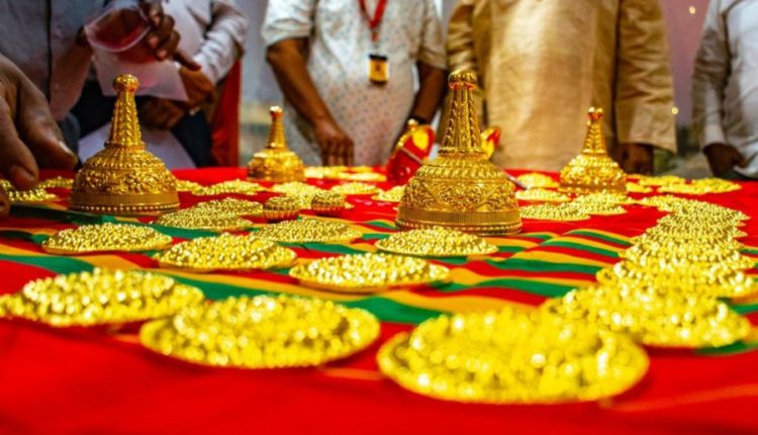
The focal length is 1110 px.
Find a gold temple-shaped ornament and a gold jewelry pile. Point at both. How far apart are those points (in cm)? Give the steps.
Gold temple-shaped ornament: at (460, 178), depth ≈ 85.7 cm
Gold jewelry pile: at (512, 358), depth ≈ 53.9 cm
Offset in the image plane ≈ 9.8 cm
Depth offset = 85.7 - 53.9 = 31.8 cm
Distance = sqrt(offset in the image plane^2 + depth offset^2) = sqrt(9.8^2 + 31.8^2) = 33.3 cm
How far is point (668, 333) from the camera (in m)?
0.582
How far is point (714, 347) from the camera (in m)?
0.577
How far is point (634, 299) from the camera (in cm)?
61.3
